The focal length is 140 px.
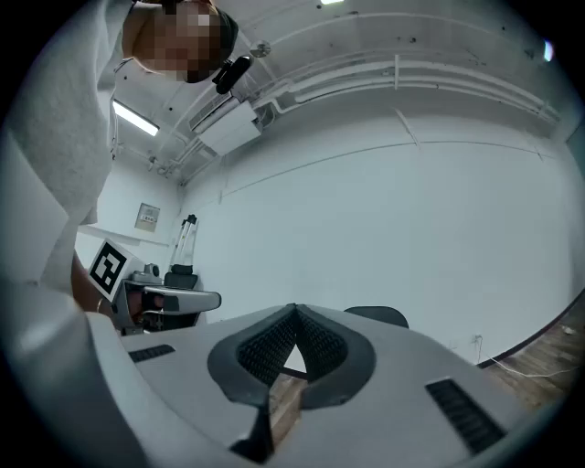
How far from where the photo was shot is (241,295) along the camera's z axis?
1.271m

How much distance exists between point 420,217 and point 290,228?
1031 millimetres

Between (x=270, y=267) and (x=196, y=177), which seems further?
(x=196, y=177)

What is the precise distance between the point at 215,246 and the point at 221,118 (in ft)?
5.210

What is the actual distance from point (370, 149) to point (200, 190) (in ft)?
8.624

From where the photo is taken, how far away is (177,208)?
8.000 feet

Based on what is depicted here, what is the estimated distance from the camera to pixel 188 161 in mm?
2030

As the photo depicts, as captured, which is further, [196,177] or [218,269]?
[196,177]

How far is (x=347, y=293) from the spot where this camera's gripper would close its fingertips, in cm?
95.9

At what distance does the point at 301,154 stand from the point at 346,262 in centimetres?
115.4

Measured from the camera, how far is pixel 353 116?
1.180 m

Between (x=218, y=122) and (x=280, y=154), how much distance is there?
2.958 feet

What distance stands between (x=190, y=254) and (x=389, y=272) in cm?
250.1

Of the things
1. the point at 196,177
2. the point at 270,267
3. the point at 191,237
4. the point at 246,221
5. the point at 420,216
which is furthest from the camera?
the point at 196,177

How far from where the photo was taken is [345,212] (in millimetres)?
1030

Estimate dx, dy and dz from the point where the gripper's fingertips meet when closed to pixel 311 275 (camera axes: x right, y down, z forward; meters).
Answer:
(0.143, 0.279, 0.928)

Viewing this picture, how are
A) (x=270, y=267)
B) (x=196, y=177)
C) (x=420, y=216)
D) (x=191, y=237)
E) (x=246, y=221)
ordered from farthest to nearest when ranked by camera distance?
(x=196, y=177) > (x=191, y=237) > (x=246, y=221) > (x=270, y=267) > (x=420, y=216)

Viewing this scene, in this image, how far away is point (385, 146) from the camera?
0.976 metres

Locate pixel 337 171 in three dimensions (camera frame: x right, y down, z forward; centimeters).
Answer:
(38.9, -54.1, 113.0)

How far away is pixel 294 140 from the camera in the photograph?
1437 mm

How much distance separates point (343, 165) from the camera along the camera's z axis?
1.117 metres

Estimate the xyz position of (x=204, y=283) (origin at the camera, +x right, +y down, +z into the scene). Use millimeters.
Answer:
(-1180, 677, 1579)

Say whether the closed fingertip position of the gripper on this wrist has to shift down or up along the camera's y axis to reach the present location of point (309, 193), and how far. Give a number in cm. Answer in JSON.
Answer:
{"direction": "up", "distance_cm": 40.4}

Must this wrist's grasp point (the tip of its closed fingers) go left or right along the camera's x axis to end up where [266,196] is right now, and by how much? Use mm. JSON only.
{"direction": "left", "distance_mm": 279}

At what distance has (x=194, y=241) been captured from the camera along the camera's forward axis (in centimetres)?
189.2

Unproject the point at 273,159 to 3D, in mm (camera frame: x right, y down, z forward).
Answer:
(-234, -862, 1505)

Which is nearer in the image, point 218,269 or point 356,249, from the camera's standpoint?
point 356,249
